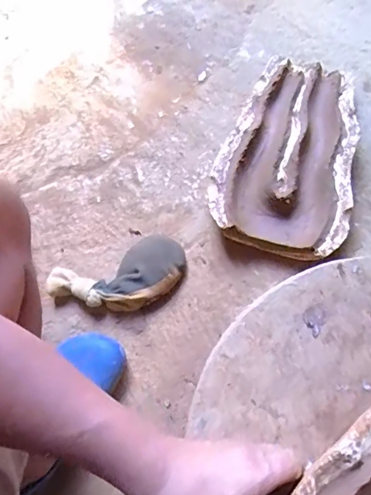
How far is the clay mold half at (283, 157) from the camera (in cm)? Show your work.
Opposite edges: (283, 56), (283, 257)
True size: about 34.3 cm
Size in the image = 257 - 56 = 201 px
Focal length: about 420 px
Depth = focal length * true size / size in the image = 420 * 34.3 / 201 = 71.7 cm
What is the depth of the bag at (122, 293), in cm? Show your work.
Opposite edges: (49, 295), (184, 250)
True size: about 22.8 cm
Size in the image = sqrt((184 - 49)^2 + (295 - 250)^2) = 142 px
Depth = focal length * true size / size in the image = 420 * 22.8 / 142 = 67.4 cm
